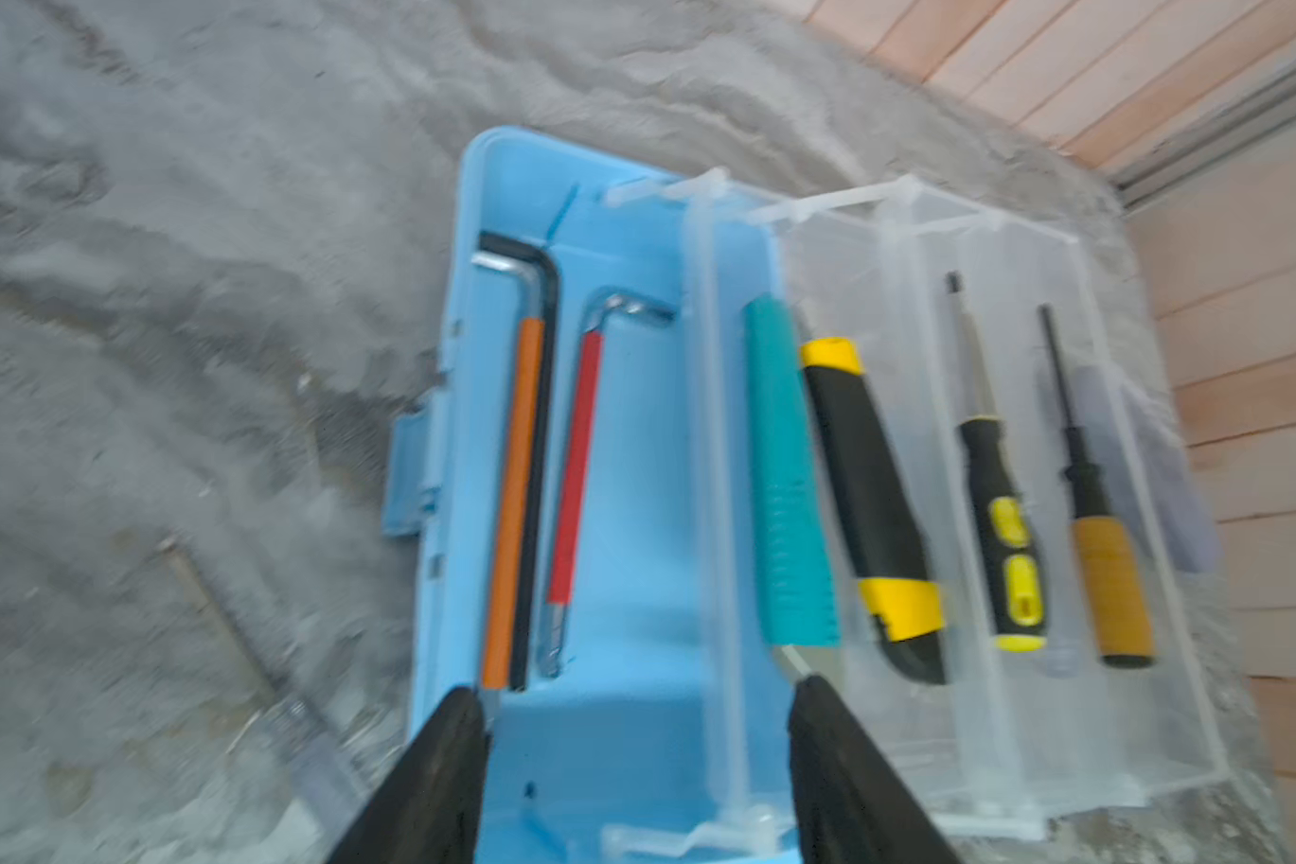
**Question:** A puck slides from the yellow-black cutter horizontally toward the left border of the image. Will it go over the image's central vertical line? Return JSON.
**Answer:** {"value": "yes"}

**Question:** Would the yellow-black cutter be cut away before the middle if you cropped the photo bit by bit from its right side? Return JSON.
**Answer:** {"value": "yes"}

